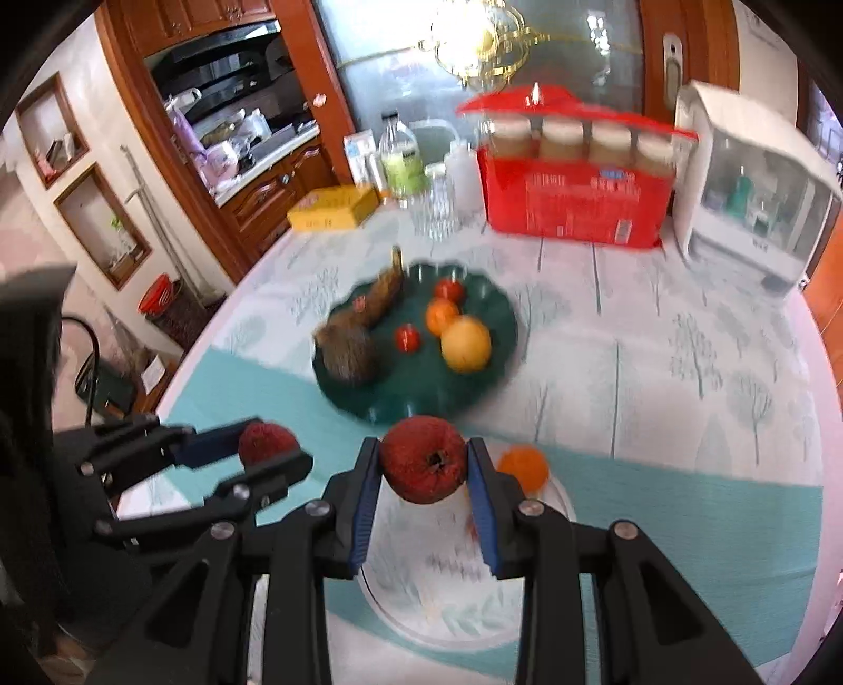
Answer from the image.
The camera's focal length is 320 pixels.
Q1. Grasp planning: width of the small red fruit located at (422, 450)? Tell me briefly.
A1. 0.029 m, roughly.

Q2. For this photo, is the small orange fruit located at (525, 462) or the small red fruit located at (422, 450) closer to the camera? Answer in a sentence.
A2. That's the small red fruit.

Q3. The small red fruit located at (422, 450) from the small orange fruit located at (525, 462), distance? Tell me briefly.
A3. About 0.173 m.

